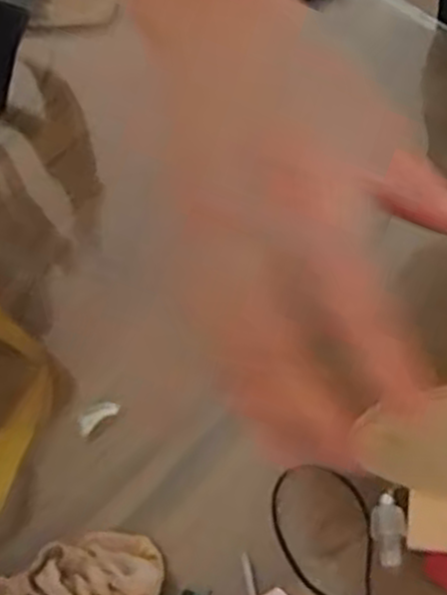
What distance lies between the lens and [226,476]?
0.47 meters

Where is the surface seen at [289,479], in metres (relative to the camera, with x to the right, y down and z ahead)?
(0.039, 0.105, 0.459)

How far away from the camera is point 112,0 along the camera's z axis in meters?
0.64

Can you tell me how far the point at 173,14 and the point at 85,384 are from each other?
288mm

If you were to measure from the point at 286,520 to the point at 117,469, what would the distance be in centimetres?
10.7

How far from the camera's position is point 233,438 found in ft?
1.57

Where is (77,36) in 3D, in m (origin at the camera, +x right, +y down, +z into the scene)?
(-0.109, -0.200, 0.635)

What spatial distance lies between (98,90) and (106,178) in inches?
3.00

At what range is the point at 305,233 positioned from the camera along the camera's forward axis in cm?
25.1

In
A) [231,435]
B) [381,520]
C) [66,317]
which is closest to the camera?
[381,520]

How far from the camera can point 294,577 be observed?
0.44 metres

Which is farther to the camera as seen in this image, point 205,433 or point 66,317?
point 66,317

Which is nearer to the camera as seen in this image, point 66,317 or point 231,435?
point 231,435

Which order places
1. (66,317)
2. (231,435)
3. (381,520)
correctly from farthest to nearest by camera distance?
(66,317), (231,435), (381,520)

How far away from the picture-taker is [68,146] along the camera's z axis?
0.61 meters

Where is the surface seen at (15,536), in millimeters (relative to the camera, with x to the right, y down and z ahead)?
(-119, 140, 491)

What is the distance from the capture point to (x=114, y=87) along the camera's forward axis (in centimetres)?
61.0

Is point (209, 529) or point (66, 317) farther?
point (66, 317)

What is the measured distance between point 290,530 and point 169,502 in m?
0.07

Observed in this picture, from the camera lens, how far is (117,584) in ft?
1.40

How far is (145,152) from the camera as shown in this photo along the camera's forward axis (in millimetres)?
581

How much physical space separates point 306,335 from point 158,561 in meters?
0.25

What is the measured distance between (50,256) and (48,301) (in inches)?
1.55
